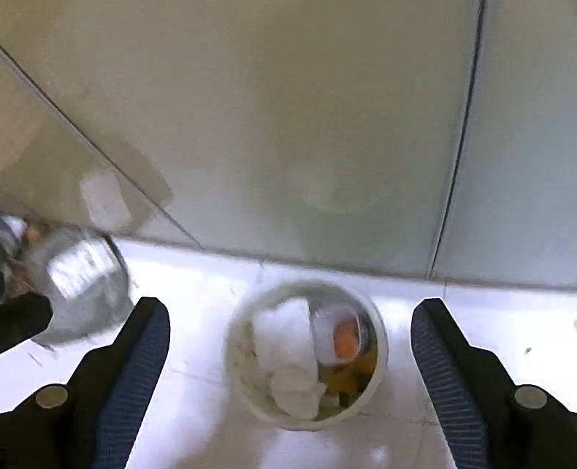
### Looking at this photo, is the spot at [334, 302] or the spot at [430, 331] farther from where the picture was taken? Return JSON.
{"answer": "spot at [334, 302]"}

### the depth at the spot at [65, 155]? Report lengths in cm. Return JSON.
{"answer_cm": 42.1}

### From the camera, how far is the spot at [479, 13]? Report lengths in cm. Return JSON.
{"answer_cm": 16.5}

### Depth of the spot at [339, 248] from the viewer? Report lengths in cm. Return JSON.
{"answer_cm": 55.0}

